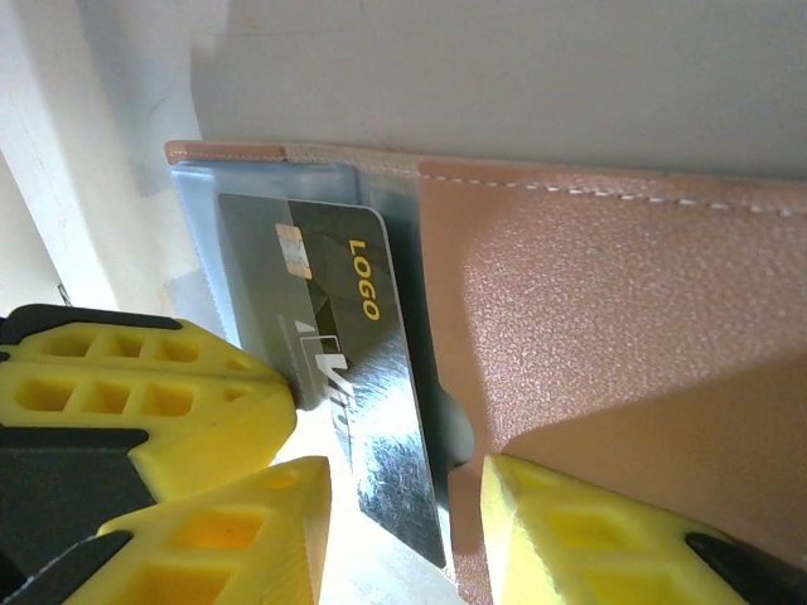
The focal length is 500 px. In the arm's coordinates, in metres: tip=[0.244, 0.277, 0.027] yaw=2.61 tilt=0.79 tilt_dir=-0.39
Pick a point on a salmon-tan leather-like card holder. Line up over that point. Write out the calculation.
Salmon-tan leather-like card holder: at (618, 314)
Going straight down, the gripper lands at: (434, 458)
Error right in the image ≈ 0.025 m
Error up in the image ≈ 0.045 m
Image right, in the arm's axes = (cos(yaw), sin(yaw)) = (cos(2.61), sin(2.61)) = (-0.862, 0.507)
Image up, in the arm's axes = (-sin(yaw), cos(yaw)) = (-0.507, -0.862)
Move = error right × image right + error up × image up = 0.025 × (-0.862, 0.507) + 0.045 × (-0.507, -0.862) = (-0.044, -0.026) m
Target = tip + move = (0.244, 0.277) + (-0.044, -0.026) = (0.200, 0.251) m
Distance to move = √((-0.044)² + (-0.026)²) = 0.051 m
Lined up before the move (within 0.02 m)? 0.051 ≥ 0.02, so no
